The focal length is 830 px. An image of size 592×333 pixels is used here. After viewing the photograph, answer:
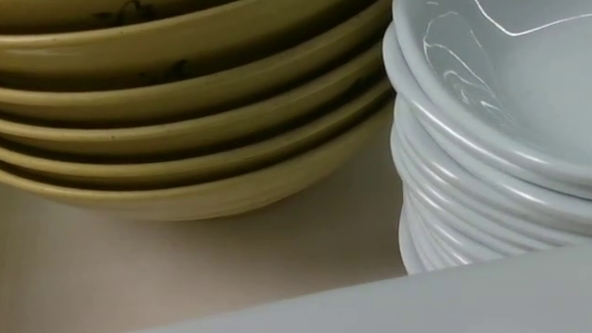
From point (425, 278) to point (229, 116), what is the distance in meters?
0.119

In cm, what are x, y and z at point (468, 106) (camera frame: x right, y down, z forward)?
(4.7, -1.6, 22.1)

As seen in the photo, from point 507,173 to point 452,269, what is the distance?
4.4cm

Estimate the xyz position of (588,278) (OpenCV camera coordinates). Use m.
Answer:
(0.060, 0.023, 0.165)

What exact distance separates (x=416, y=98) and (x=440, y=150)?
16 millimetres

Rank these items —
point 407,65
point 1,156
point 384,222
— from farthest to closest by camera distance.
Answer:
1. point 384,222
2. point 1,156
3. point 407,65

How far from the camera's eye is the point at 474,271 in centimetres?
17.3

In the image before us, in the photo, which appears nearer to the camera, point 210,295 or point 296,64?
point 296,64

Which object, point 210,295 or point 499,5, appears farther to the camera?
point 210,295

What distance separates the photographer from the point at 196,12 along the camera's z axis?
9.63 inches

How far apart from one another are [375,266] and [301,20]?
139mm

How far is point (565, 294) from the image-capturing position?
163mm

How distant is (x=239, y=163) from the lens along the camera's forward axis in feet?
0.965

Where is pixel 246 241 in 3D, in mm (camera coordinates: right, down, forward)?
(-23, 35, 388)

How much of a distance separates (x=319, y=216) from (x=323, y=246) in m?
0.019

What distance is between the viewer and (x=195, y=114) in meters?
0.278

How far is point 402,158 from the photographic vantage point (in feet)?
0.809

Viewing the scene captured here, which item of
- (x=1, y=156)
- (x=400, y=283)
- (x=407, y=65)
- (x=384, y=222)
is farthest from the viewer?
(x=384, y=222)

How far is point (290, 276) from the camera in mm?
368

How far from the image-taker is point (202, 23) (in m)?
0.246

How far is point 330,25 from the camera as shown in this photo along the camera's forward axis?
272 mm

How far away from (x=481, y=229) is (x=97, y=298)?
21.2 centimetres

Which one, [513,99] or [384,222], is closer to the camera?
[513,99]
